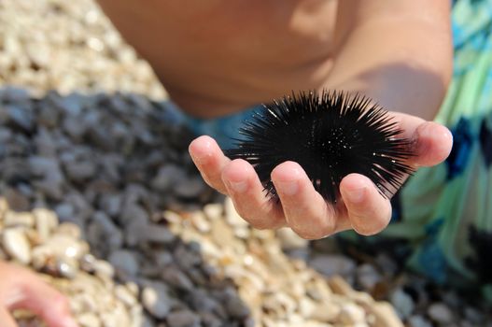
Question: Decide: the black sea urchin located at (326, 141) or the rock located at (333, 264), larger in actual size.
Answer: I think the black sea urchin.

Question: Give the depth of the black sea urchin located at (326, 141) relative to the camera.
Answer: Close to 19 inches.

